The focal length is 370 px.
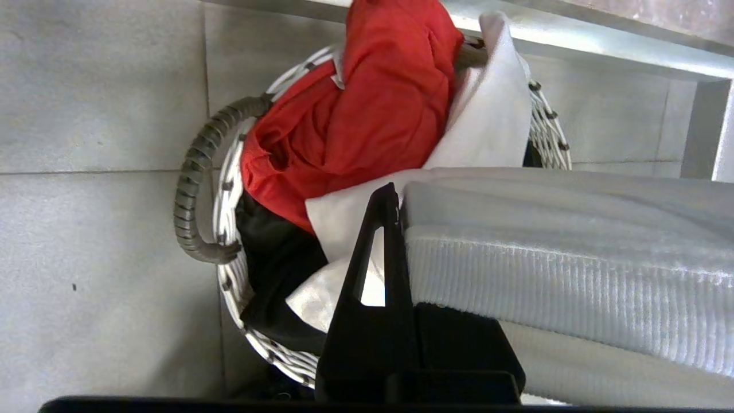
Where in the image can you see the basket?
[221, 194]

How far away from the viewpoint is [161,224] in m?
0.567

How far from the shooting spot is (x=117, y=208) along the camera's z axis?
1.759 feet

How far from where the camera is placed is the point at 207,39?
54.6 centimetres

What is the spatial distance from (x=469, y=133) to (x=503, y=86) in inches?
2.05

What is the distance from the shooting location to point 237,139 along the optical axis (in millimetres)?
279

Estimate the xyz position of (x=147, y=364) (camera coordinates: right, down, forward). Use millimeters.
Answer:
(-351, 249, 598)

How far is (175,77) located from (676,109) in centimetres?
140.3

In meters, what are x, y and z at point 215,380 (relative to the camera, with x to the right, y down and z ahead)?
(-0.265, 0.298, 0.654)

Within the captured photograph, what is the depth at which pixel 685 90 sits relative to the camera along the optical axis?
1.159 metres

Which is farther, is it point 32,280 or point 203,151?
point 32,280

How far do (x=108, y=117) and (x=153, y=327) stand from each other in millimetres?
325

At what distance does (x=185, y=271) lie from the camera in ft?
1.954

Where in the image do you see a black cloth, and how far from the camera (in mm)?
(275,258), 331 mm

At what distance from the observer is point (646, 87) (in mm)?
1080

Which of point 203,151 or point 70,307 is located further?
point 70,307

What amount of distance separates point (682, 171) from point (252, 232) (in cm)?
141.6

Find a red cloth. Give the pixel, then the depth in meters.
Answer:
[373,97], 0.286 meters

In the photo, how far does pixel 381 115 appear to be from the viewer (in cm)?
28.6

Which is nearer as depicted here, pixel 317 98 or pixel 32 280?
pixel 317 98
